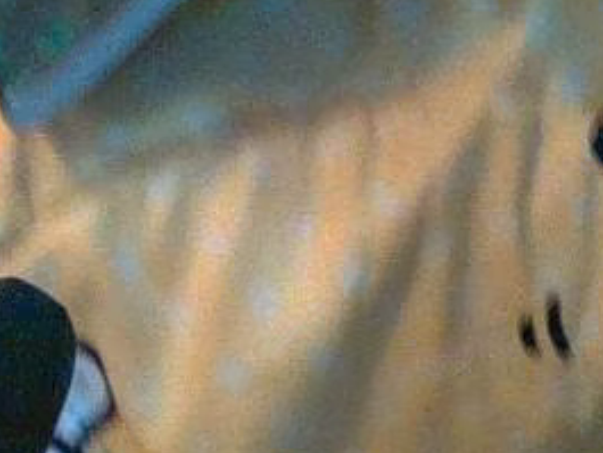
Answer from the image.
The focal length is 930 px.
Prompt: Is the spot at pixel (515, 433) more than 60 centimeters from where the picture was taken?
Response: no

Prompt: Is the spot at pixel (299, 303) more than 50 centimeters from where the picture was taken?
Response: no

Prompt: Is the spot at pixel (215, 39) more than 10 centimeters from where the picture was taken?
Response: yes

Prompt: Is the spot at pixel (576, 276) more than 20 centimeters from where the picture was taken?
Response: yes

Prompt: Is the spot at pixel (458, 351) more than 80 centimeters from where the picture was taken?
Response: no

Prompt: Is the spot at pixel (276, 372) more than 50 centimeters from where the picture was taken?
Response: no

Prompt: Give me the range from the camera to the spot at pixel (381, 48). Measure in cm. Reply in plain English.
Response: Somewhere near 30.8 centimeters.

